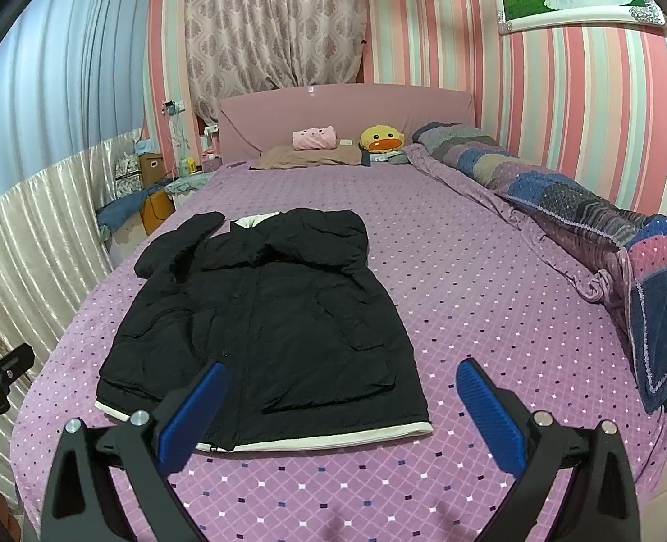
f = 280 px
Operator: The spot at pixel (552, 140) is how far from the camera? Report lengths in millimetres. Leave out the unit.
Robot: 1116
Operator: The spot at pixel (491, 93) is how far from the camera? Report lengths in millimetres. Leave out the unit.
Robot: 1615
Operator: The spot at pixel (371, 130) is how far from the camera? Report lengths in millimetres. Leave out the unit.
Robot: 1930
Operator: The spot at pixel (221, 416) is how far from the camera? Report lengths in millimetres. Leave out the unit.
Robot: 371
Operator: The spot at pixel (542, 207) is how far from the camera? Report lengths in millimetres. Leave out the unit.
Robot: 792
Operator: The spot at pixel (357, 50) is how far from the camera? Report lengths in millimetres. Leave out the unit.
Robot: 1729
